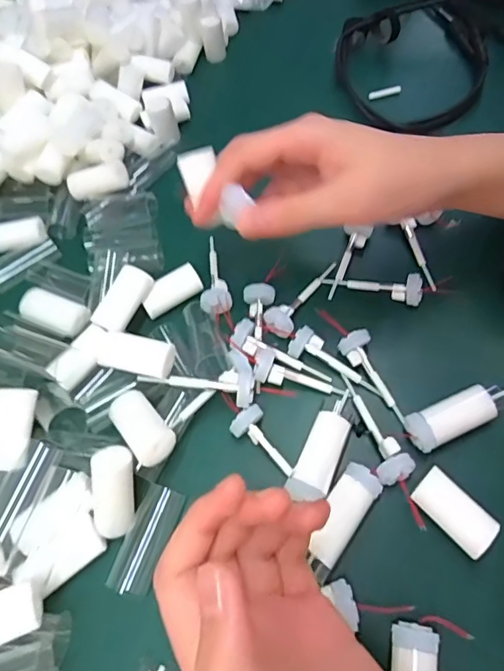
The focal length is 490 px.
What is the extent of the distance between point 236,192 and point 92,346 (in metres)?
0.127

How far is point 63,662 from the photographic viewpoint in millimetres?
269

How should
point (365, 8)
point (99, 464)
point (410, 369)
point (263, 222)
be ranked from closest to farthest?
1. point (263, 222)
2. point (99, 464)
3. point (410, 369)
4. point (365, 8)

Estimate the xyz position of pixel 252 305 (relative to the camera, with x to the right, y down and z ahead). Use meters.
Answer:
(0.001, -0.022, 0.332)

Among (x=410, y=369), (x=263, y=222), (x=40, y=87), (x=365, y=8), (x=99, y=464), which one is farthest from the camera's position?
(x=365, y=8)

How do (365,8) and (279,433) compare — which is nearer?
(279,433)

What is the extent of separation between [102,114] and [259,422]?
0.270 meters

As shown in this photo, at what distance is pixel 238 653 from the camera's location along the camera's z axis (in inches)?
6.07

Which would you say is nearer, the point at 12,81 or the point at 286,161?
the point at 286,161

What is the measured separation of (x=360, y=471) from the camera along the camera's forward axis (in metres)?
0.274

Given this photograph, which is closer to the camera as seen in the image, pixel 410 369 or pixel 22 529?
pixel 22 529

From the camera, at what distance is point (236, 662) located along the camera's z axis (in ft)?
0.505

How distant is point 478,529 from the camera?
0.259 metres

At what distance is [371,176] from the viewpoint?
0.769ft

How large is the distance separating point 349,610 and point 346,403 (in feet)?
0.329

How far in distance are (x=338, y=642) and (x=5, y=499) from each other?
0.606 feet

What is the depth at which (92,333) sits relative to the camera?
0.305 metres

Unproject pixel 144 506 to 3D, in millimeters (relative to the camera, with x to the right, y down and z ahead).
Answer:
(-56, 88, 290)

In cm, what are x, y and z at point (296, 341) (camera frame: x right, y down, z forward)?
(2.9, 0.2, 31.0)

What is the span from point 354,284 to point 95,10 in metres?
0.356

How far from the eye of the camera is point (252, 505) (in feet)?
0.679

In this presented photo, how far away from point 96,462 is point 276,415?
9.9cm

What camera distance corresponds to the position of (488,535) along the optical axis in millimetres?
258
